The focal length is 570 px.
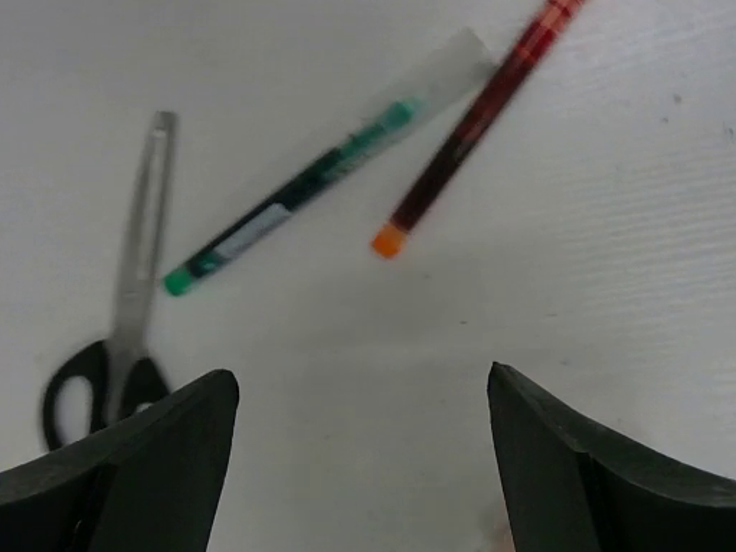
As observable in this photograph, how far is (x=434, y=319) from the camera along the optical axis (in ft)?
0.671

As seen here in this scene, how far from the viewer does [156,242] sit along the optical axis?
22.3 centimetres

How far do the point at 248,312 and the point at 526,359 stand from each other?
106 millimetres

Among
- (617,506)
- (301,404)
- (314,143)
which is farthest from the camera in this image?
(301,404)

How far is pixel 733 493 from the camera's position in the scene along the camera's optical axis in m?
0.064

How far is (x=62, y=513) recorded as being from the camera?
68mm

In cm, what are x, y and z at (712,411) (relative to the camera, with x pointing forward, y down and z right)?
(18.8, 4.6, 11.8)

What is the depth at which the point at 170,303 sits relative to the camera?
0.227m

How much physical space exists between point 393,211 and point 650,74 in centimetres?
9.0

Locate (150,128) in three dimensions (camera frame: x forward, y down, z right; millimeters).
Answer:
(216, -54, -81)

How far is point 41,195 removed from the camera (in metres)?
0.232

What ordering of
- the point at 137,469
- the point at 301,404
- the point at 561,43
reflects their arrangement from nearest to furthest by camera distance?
the point at 137,469
the point at 561,43
the point at 301,404

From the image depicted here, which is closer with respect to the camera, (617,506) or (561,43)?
(617,506)

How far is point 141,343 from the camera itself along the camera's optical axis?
23.2cm

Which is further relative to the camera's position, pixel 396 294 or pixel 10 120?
pixel 10 120

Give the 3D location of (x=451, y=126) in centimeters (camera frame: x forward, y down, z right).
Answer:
(19.1, -5.0, 2.8)

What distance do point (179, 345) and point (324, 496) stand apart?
0.280 feet

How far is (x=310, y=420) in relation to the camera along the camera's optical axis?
223mm

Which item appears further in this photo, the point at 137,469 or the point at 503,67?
the point at 503,67

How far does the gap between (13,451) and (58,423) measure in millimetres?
34

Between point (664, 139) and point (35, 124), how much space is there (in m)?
0.229

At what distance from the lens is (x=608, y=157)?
0.596ft

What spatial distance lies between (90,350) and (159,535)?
0.159 metres
